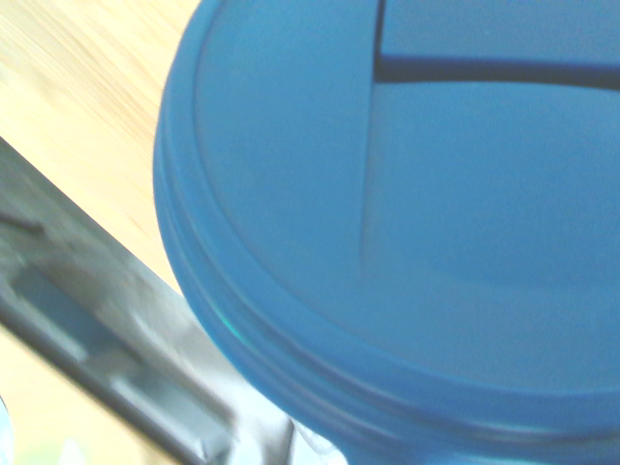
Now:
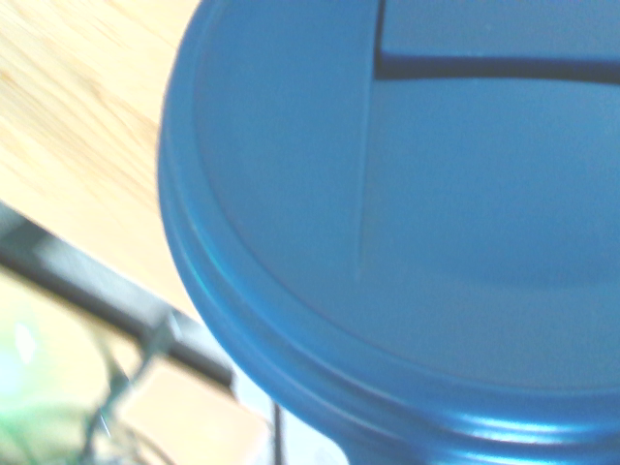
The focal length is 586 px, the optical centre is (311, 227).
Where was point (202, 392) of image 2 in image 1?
out of view
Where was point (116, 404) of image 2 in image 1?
out of view
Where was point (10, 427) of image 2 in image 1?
out of view
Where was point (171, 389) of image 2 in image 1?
out of view
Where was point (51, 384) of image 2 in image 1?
out of view
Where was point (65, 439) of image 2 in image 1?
out of view
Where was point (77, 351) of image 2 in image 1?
out of view
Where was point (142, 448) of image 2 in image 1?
out of view
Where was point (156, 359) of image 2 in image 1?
out of view
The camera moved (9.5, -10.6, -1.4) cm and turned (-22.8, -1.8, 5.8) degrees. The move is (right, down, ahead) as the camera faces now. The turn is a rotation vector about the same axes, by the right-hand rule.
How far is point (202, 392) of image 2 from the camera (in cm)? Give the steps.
Match in image 1: out of view, so can't triangulate
Depth ≈ 56.8 cm
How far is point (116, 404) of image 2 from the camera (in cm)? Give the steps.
Match in image 1: out of view, so can't triangulate
Depth ≈ 55.4 cm
